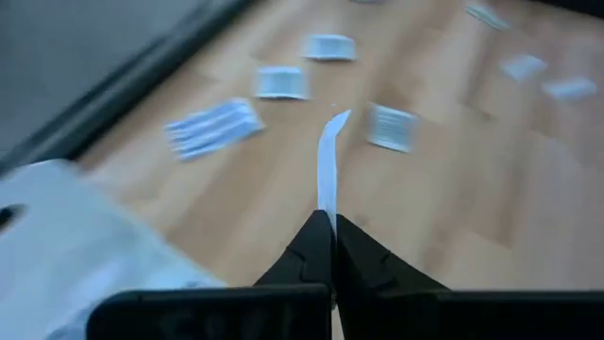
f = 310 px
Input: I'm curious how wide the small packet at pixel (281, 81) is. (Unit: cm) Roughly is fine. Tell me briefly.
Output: Maybe 6 cm.
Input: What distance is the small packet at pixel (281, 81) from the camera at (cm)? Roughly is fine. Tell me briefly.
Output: Roughly 37 cm.
